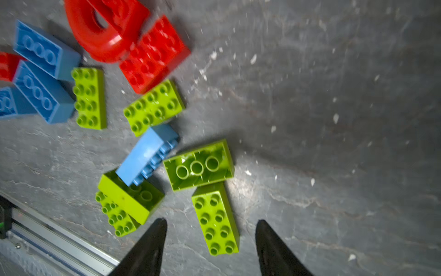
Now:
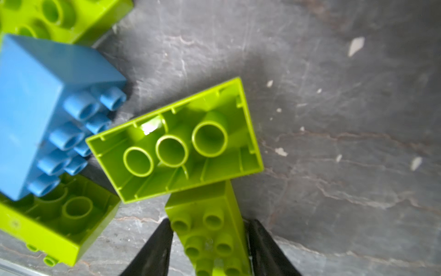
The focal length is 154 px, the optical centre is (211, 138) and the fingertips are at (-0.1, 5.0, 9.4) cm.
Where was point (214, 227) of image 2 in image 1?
[213, 206]
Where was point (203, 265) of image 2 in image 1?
[209, 230]
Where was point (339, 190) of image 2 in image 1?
[279, 195]
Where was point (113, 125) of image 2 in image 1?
[169, 155]
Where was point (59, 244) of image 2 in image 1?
[140, 210]
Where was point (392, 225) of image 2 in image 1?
[311, 219]
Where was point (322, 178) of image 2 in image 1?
[270, 188]
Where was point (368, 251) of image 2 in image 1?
[303, 236]
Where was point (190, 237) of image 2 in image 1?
[201, 212]
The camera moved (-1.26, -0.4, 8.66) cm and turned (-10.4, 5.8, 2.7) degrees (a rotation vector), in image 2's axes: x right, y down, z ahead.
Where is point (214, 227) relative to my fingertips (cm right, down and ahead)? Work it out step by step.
Same point in image 1: (213, 206)
Lens distortion: small
Corrected for the turn = (213, 206) rotated by (10.4, -5.8, -2.7) degrees = (200, 175)
Parallax in y = 175 - 227 = -52 px
Pixels from centre = 175 - 138 = 37 px
Depth = (focal length × move down - pixels from centre × move ahead) / parallax = (154 × (-0.4) - 37 × 8.66) / (-52) = (-61.6 - 320.42) / (-52) = -382.02 / (-52) = 7.3 cm
Right of the camera ≈ 0.2 cm
Down from the camera ≈ 4.0 cm
From the fingertips = (right, down, depth) - fingertips = (0.2, 4.0, 7.3) - (-0.1, 5.0, 9.4) = (0.3, -1.0, -2.1) cm
Would the fingertips close on that exact spot? no
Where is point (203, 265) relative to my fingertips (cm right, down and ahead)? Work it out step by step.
Same point in image 1: (209, 230)
Lens distortion: small
Corrected for the turn = (209, 230) rotated by (10.4, -5.8, -2.7) degrees = (198, 196)
Parallax in y = 196 - 265 = -69 px
Pixels from centre = 196 - 138 = 58 px
Depth = (focal length × move down - pixels from centre × move ahead) / parallax = (154 × (-0.4) - 58 × 8.66) / (-69) = (-61.6 - 502.28) / (-69) = -563.88 / (-69) = 8.2 cm
Right of the camera ≈ -0.4 cm
Down from the camera ≈ 6.3 cm
From the fingertips = (right, down, depth) - fingertips = (-0.4, 6.3, 8.2) - (-0.1, 5.0, 9.4) = (-0.3, 1.3, -1.2) cm
Would the fingertips close on that exact spot? yes
